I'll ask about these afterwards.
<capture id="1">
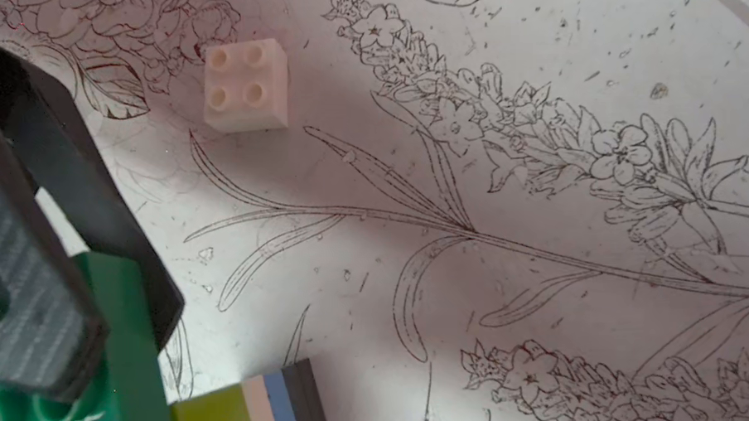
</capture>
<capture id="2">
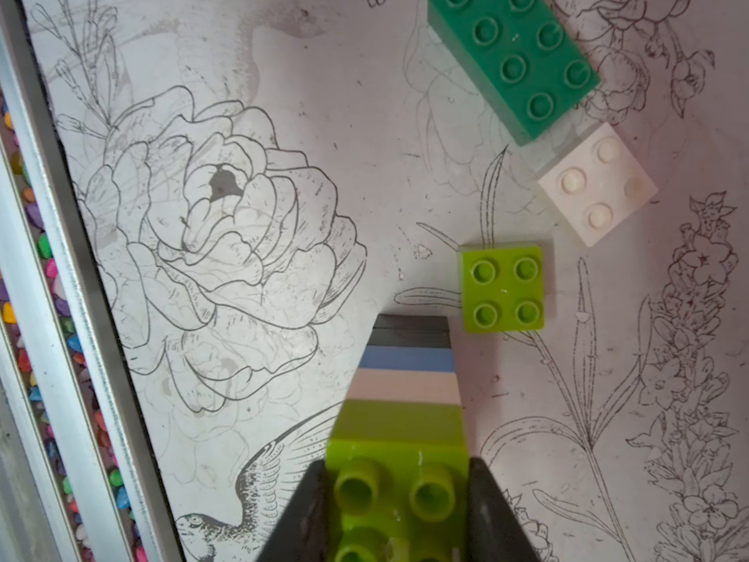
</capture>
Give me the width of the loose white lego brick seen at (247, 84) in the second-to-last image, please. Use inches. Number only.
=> 1.5
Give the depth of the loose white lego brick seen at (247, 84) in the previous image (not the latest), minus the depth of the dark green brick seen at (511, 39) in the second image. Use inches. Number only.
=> 3.6
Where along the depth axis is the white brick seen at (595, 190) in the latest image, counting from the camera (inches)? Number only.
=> 5.9
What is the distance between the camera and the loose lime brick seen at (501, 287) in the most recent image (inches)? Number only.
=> 6.1
